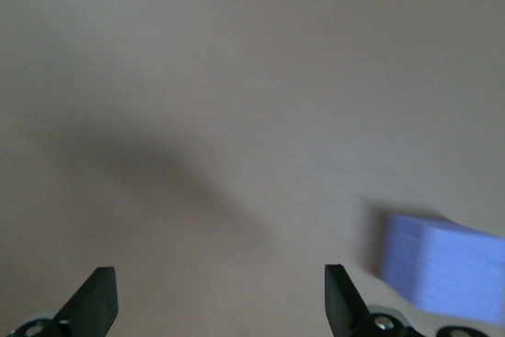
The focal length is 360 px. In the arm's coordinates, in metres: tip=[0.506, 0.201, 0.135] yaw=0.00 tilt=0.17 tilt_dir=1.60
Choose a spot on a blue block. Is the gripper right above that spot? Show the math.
Blue block: pixel (453, 269)
Spot straight below the gripper: (231, 219)
Gap right in the image ≈ 0.156 m
Gap up in the image ≈ -0.029 m
Image right, in the arm's axes = (cos(yaw), sin(yaw)) = (cos(0.00), sin(0.00)) = (1.000, 0.000)
Image up, in the arm's axes = (-sin(yaw), cos(yaw)) = (0.000, 1.000)
Move = gap right · image right + gap up · image up = 0.156 · (1.000, 0.000) + (-0.029) · (0.000, 1.000) = (0.156, -0.029) m
Goal = tip + move = (0.506, 0.201) + (0.156, -0.029) = (0.662, 0.172) m
Distance to move = √(0.156² + (-0.029)²) = 0.159 m
Lined up (within 0.02 m)? 0.159 ≥ 0.02, so no
